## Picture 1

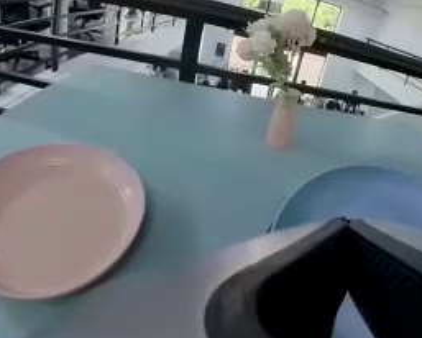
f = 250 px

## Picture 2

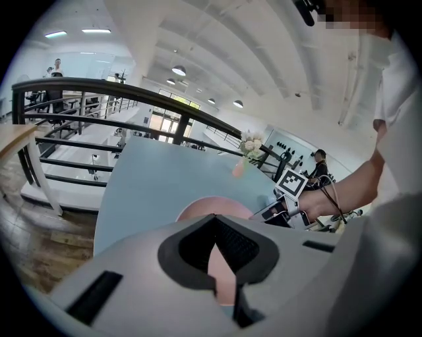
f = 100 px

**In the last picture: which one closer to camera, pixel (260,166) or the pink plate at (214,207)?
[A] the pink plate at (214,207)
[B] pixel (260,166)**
A

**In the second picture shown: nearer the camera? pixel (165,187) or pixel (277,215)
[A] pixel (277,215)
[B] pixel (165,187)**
A

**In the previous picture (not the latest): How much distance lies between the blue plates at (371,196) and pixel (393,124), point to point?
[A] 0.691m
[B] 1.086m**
A

